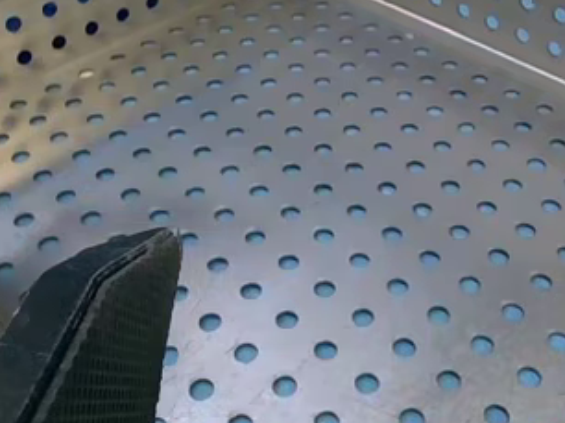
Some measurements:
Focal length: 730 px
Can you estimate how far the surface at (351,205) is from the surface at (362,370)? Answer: 0.062 m
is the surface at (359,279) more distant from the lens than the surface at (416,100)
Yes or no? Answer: no
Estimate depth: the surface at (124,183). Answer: That's 0.249 m.
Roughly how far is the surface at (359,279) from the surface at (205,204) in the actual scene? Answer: About 0.058 m, straight-line.
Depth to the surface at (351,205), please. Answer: Close to 0.236 m.
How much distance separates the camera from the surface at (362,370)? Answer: Its depth is about 0.191 m.
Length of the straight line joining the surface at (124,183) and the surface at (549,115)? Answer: It's about 0.156 m.
